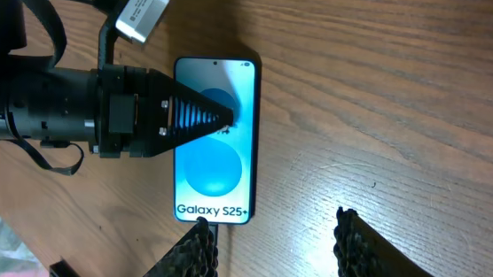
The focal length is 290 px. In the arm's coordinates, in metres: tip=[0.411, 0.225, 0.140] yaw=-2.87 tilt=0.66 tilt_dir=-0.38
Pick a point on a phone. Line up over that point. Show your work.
Phone: pixel (216, 157)
Where the gripper would land: (367, 175)
Gap right in the image ≈ -0.134 m
Gap up in the image ≈ 0.007 m
Image right, in the arm's axes = (cos(yaw), sin(yaw)) = (cos(-2.87), sin(-2.87)) = (-0.963, -0.268)
Image up, in the arm's axes = (-sin(yaw), cos(yaw)) = (0.268, -0.963)
Move = gap right · image right + gap up · image up = -0.134 · (-0.963, -0.268) + 0.007 · (0.268, -0.963) = (0.131, 0.029) m
New position = tip + move = (0.411, 0.225) + (0.131, 0.029) = (0.542, 0.254) m
Length of the move = √(0.131² + 0.029²) = 0.134 m
Already lined up (within 0.02 m)? 0.134 ≥ 0.02, so no
